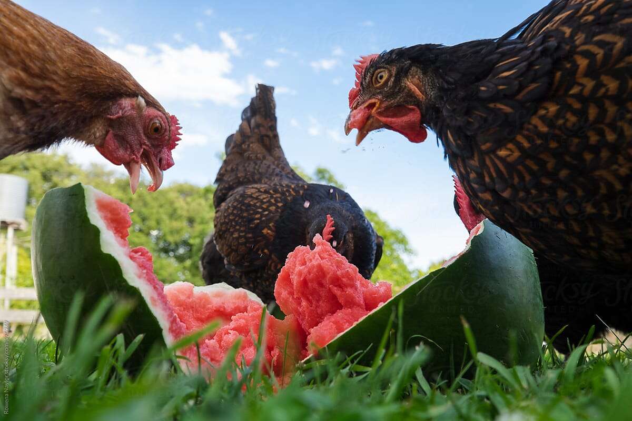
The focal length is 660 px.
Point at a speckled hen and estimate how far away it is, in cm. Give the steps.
Pixel: (274, 209)
Edges: (228, 138), (365, 278)
Size in the image = √((365 − 228)² + (278 − 138)²) = 196 px
Real size ≈ 25.7 cm
Distance from the camera = focal length × real size ÷ size in the image = 660 × 25.7 ÷ 196 = 86.5 cm
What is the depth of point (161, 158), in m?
0.657
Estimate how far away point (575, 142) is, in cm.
39.0
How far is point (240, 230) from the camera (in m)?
0.842
